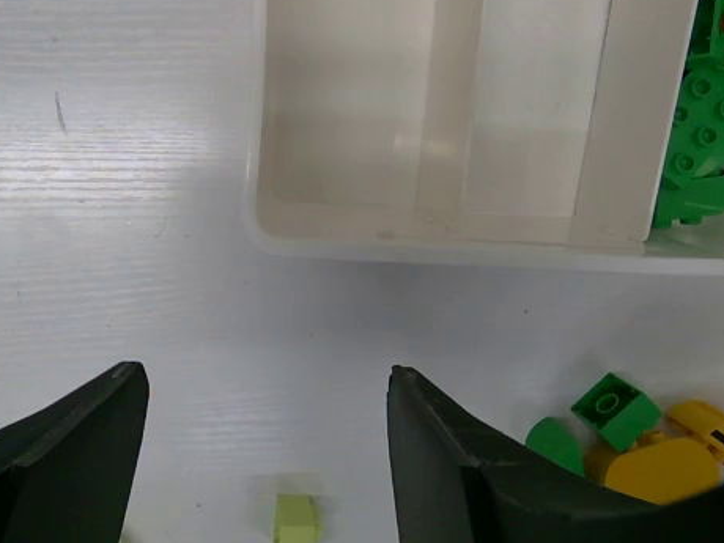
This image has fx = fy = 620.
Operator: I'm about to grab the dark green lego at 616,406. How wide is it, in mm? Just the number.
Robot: 34
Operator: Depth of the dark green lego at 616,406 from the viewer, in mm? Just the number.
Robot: 336
